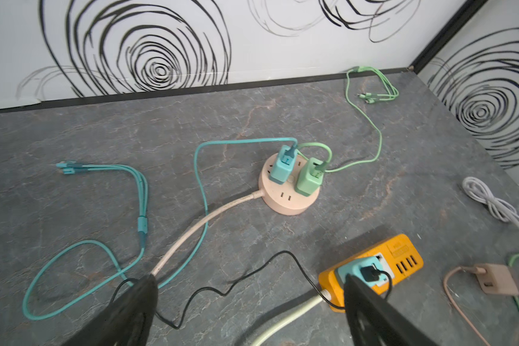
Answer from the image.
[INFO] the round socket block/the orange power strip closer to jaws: The round socket block.
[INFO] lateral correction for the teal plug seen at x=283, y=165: Right.
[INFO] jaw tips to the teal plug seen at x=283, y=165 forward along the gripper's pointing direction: 0.198 m.
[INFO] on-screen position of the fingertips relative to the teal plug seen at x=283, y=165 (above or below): Below.
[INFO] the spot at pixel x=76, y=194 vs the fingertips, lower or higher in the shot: Higher.
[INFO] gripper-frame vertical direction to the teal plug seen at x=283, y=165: Down.
